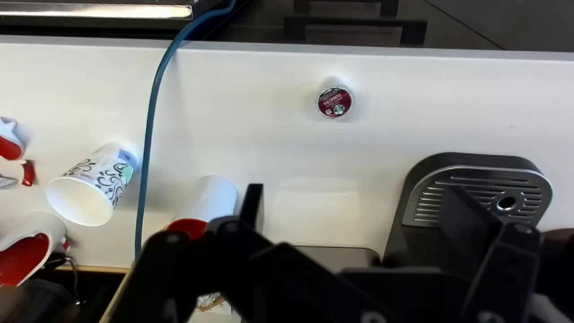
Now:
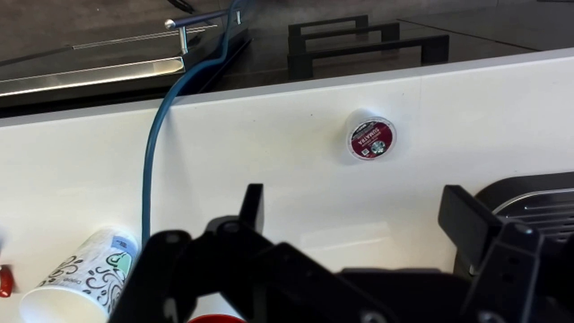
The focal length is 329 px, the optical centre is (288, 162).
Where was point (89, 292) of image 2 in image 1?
[99, 187]
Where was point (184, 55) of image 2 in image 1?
[194, 4]
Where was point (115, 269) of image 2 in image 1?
[120, 174]
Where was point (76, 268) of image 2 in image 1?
[90, 168]
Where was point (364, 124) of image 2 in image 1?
[329, 89]
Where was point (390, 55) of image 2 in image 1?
[374, 31]
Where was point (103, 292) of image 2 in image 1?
[110, 189]
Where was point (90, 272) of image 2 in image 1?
[101, 172]
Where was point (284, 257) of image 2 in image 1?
on the gripper
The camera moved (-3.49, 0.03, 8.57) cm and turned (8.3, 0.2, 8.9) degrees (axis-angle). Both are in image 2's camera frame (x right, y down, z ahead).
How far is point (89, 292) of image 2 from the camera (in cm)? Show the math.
Same point in image 1: (99, 187)
Lens distortion: small
Corrected for the turn = (99, 187) rotated by (-8.3, -0.2, -8.9) degrees = (102, 266)
Parallax in y = 266 - 292 = -26 px
Pixels from centre = 266 - 162 = 104 px
Depth = (focal length × move down - pixels from centre × move ahead) / parallax = (329 × 0.03 - 104 × 8.57) / (-26) = (9.87 - 891.28) / (-26) = -881.41 / (-26) = 33.9 cm
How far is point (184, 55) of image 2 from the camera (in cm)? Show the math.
Same point in image 1: (194, 4)
Lens distortion: small
Corrected for the turn = (194, 4) rotated by (-8.3, -0.2, -8.9) degrees = (179, 74)
Parallax in y = 74 - 55 = 19 px
Pixels from centre = 74 - 162 = -88 px
Depth = (focal length × move down - pixels from centre × move ahead) / parallax = (329 × 0.03 - (-88) × 8.57) / 19 = (9.87 - (-754.16)) / 19 = 764.03 / 19 = 40.2 cm
